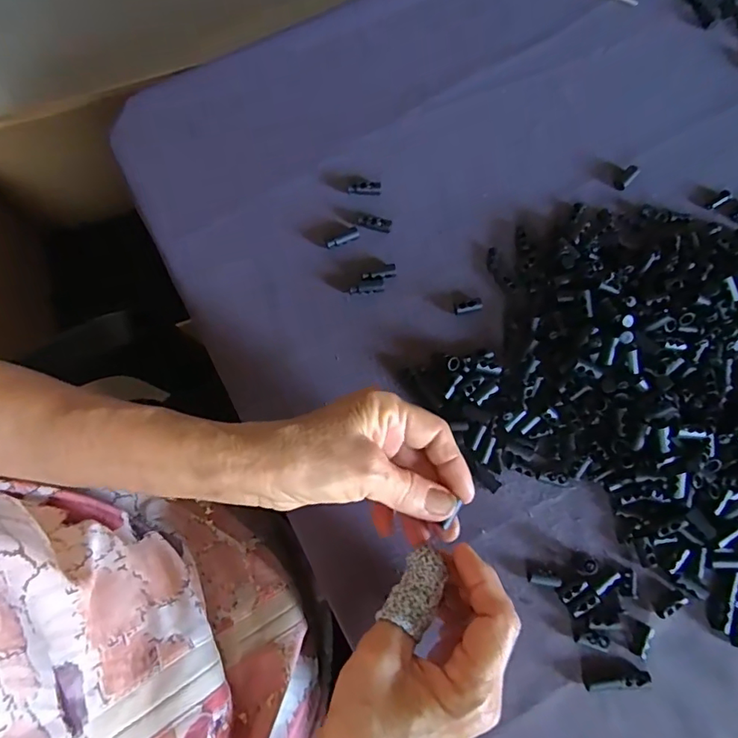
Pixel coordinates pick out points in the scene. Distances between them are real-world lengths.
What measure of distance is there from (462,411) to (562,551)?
0.343ft

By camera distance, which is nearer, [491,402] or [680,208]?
[491,402]

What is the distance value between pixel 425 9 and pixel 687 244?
27.8 cm

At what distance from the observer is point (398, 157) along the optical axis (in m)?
0.394

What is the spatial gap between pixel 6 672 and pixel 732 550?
1.184 ft

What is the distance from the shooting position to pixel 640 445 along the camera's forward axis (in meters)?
0.316

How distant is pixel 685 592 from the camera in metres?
0.309

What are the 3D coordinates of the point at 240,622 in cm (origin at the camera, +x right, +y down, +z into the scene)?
(-7.6, 15.1, 31.2)

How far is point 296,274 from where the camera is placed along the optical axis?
0.368 meters

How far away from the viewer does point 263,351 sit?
13.94 inches

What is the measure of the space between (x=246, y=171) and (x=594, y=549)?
13.76 inches

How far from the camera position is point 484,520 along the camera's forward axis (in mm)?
325

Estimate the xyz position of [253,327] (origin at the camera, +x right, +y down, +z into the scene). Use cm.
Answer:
(-7.8, -2.8, 35.7)

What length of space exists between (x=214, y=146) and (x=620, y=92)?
313mm

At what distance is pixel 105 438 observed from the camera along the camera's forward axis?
26.1cm

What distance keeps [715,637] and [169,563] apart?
31.4cm

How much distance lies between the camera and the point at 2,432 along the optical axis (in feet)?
0.869

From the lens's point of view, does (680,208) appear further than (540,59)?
No

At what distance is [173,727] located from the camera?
23.0cm

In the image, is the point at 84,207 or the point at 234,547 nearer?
the point at 234,547

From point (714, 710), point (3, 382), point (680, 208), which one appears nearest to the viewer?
point (3, 382)

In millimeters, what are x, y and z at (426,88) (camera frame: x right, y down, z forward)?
(45, -218, 409)

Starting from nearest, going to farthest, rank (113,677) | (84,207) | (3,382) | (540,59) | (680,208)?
(113,677)
(3,382)
(680,208)
(540,59)
(84,207)
